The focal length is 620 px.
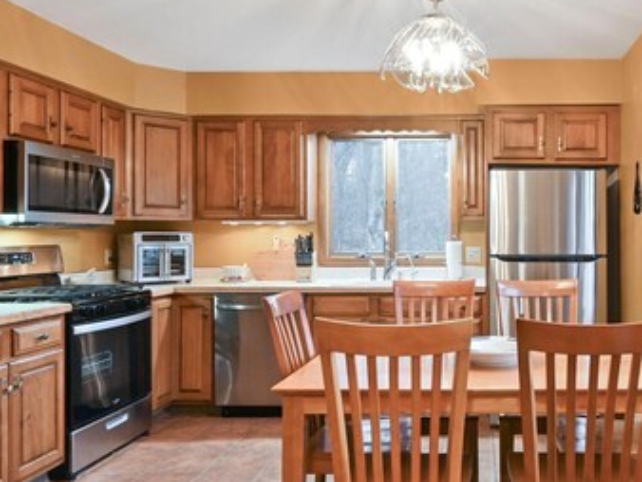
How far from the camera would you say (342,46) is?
4.04 meters

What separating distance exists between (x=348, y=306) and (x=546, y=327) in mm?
2632

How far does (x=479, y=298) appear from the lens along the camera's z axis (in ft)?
13.7

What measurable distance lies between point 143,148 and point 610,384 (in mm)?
3736

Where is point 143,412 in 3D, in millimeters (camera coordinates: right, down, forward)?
(-1080, 1071, 4005)

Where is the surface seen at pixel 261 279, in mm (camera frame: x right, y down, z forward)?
(-435, 300, 4820)

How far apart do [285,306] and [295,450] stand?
0.64 m

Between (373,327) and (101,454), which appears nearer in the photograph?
(373,327)

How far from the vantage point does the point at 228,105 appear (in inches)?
186

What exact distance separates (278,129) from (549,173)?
1.99 m

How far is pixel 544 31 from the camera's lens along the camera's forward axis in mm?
3570

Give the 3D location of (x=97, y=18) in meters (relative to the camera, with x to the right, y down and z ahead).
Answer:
(-1.25, -1.27, 3.73)

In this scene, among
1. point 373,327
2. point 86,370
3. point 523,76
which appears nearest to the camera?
point 373,327

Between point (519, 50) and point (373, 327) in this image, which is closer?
point (373, 327)

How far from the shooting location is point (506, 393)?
1855 mm

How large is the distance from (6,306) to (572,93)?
3613 millimetres

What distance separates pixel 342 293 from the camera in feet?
13.7

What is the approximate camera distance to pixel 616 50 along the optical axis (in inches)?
151

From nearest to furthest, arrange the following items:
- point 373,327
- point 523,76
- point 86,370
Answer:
point 373,327
point 86,370
point 523,76

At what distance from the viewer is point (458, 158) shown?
4.48 metres

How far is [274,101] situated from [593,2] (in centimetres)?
239

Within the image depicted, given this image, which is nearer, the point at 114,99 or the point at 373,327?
the point at 373,327

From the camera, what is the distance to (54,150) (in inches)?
146
